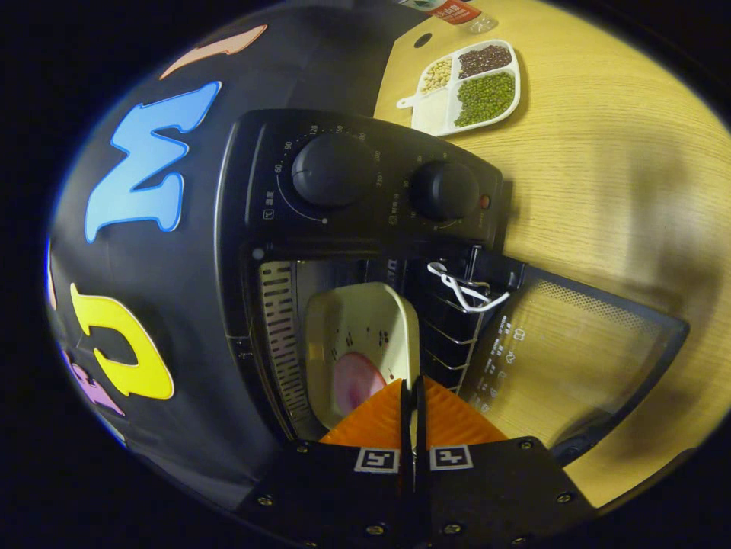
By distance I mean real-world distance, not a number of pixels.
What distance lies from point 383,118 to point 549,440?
0.53m

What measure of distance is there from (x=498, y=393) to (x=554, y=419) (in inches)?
2.57

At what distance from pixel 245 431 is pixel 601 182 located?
0.75 meters

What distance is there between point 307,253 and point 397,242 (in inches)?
1.92

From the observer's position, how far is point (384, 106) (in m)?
0.33

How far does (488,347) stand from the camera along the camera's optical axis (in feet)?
0.62

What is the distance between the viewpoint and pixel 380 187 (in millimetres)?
114

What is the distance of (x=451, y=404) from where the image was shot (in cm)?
9.8

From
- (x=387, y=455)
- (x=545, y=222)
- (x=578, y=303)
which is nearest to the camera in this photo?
(x=387, y=455)

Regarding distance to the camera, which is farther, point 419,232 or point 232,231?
point 419,232

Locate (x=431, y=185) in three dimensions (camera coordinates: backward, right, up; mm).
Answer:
(-116, 33, 53)

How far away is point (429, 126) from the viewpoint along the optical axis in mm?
216

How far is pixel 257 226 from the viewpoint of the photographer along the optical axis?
94mm

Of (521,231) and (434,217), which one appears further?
(521,231)

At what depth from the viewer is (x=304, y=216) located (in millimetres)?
102

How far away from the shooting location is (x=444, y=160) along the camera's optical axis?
0.13 metres

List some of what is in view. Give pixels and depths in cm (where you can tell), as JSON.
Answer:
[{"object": "cream square tray", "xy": [361, 344], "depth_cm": 17.2}, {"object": "bench", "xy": [643, 191]}]

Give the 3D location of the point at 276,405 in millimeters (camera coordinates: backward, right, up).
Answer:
(-127, -61, -92)
